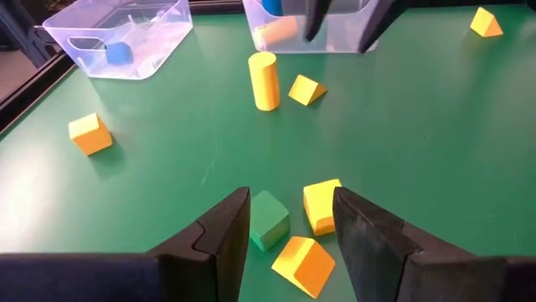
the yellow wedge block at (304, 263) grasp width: 3.8 cm
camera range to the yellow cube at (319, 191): 21.2 cm
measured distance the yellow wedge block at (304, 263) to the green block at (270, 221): 3.7 cm
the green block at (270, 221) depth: 20.0 cm
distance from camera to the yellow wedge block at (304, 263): 18.9 cm
